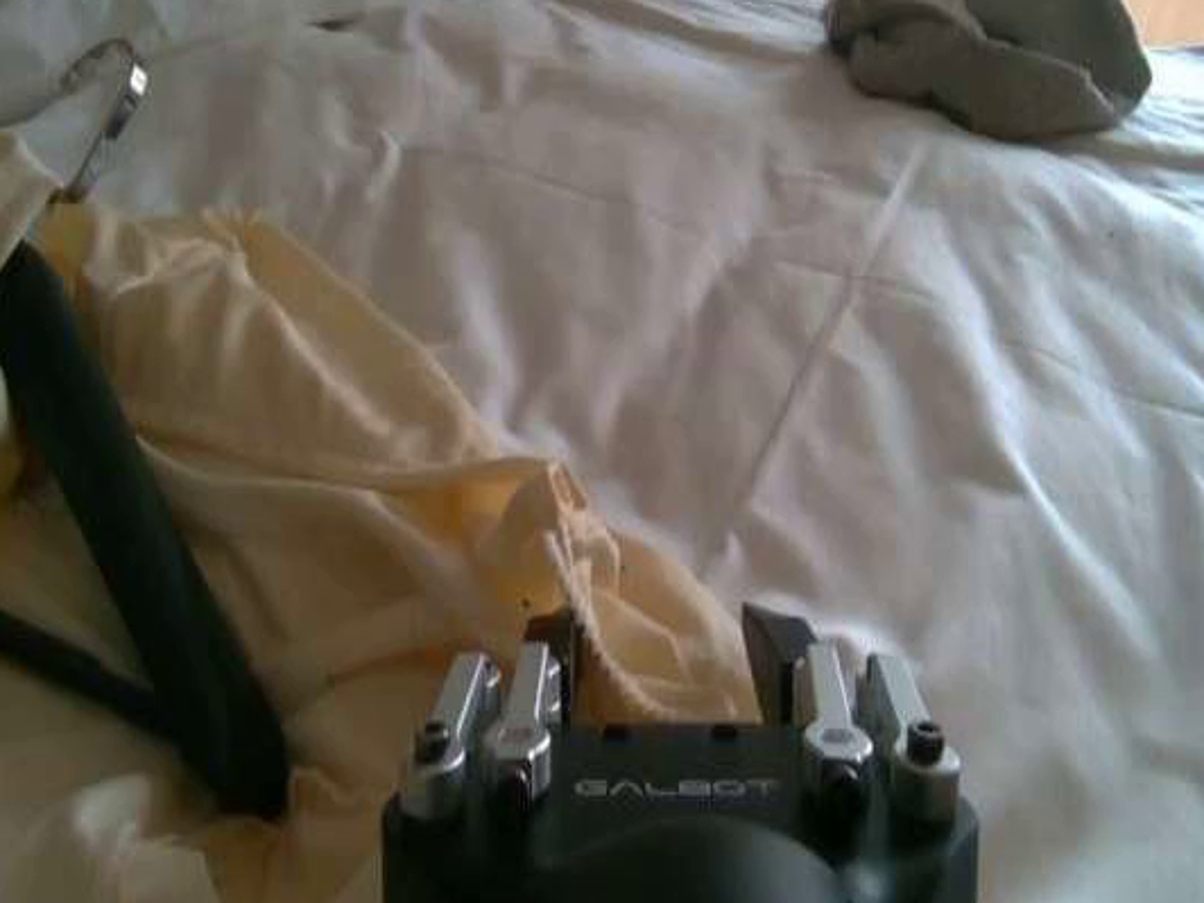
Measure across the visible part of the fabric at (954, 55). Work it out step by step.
True span ≈ 29.3 cm
Opposite edges: (861, 87), (1121, 0)
Apparent span = sqrt((1121 - 861)^2 + (87 - 0)^2) = 274 px
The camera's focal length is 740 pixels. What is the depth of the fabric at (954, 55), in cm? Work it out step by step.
Depth = focal length * true span / apparent span = 740 * 29.3 / 274 = 79.1 cm
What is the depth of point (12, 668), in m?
0.249
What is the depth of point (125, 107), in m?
0.599
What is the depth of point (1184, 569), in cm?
31.5
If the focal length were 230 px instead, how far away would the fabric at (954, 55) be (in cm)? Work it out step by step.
Depth = focal length * true span / apparent span = 230 * 29.3 / 274 = 24.6 cm
